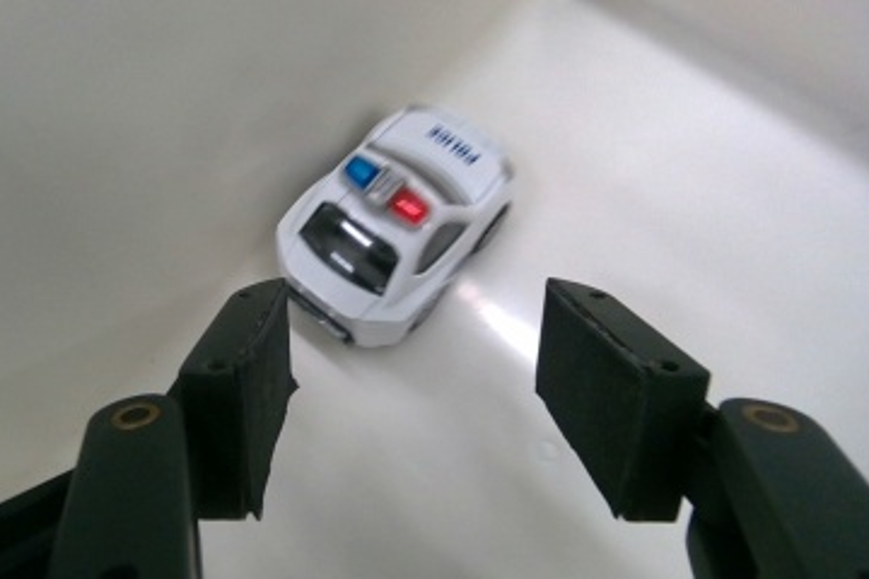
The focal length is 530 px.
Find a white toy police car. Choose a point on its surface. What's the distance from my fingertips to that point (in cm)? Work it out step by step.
Where the fingertips would meet: at (412, 319), depth ≈ 11.2 cm
White toy police car: at (399, 237), depth ≈ 11.9 cm
Ahead = object depth - fingertip depth = 11.9 - 11.2 = 0.7 cm
Right of the fingertips ≈ -0.2 cm
Down from the fingertips ≈ -1.8 cm
Straight-line distance = √(ahead² + right² + down²) = √(0.7² + (-0.2)² + (-1.8)²) = 1.9 cm
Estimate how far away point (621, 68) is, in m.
0.155
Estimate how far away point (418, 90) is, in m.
0.153
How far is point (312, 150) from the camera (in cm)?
13.5
